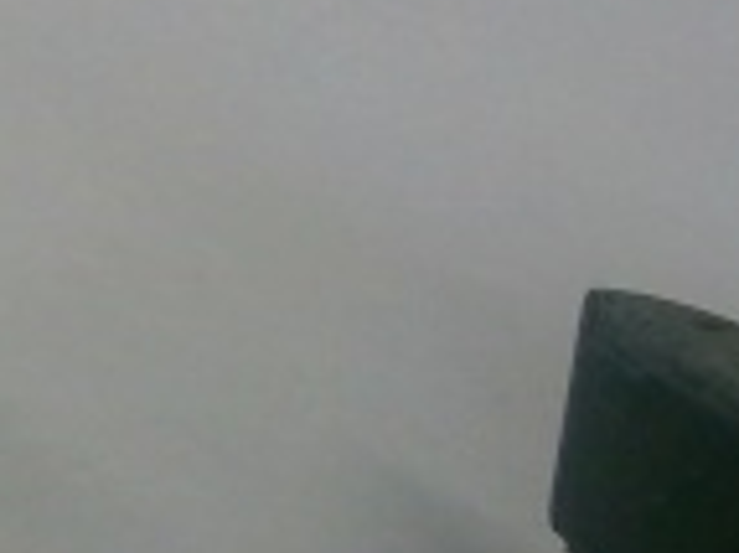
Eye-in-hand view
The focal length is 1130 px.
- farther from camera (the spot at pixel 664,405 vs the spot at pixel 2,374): spot at pixel 2,374
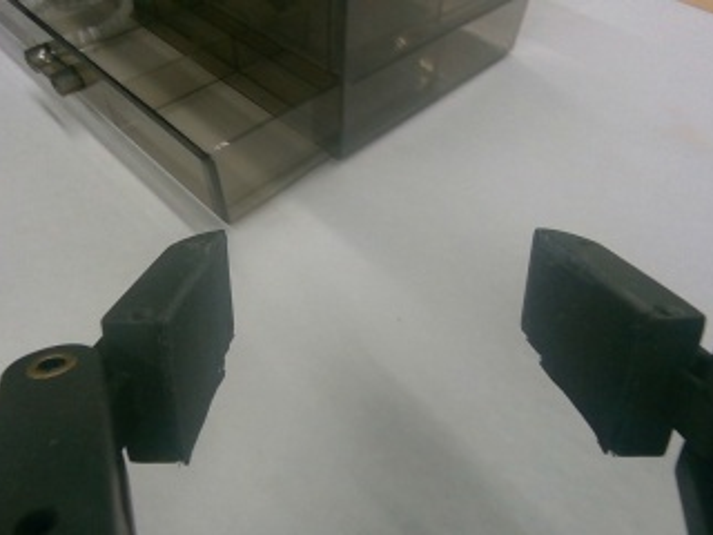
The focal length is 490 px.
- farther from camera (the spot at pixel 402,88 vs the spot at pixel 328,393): spot at pixel 402,88
